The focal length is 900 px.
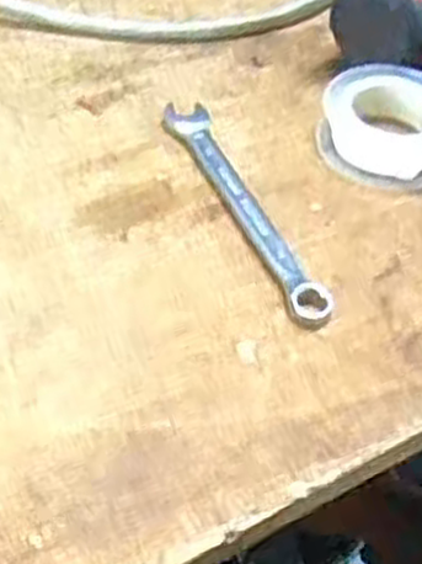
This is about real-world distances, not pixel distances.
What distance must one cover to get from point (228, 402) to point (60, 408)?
5.7 cm

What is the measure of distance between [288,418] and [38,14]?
10.27 inches

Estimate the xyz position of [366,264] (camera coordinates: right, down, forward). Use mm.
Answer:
(61, -6, 361)

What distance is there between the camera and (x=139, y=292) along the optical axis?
340 mm

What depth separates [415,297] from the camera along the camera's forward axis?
348mm

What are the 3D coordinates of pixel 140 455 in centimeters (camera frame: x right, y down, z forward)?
(-2.3, 5.6, 28.7)

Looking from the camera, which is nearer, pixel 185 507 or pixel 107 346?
pixel 185 507

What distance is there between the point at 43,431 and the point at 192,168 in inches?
5.87

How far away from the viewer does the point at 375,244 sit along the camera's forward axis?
1.213ft

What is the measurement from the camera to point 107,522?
268mm

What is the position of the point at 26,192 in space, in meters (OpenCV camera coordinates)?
(-0.075, -0.035, 0.374)

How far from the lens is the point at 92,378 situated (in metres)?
0.308

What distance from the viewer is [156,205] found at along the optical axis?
37.7 centimetres

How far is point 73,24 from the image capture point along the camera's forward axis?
465 millimetres

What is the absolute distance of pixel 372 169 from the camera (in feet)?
1.315

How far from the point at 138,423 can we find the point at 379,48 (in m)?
0.215

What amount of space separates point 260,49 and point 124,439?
242 millimetres

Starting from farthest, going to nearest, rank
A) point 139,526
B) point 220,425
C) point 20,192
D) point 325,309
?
point 20,192, point 325,309, point 220,425, point 139,526

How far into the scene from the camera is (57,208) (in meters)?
0.369

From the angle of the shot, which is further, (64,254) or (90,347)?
(64,254)

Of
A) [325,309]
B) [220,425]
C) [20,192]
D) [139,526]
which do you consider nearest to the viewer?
[139,526]

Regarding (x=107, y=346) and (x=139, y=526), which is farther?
(x=107, y=346)

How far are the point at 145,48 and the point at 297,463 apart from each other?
0.243 metres
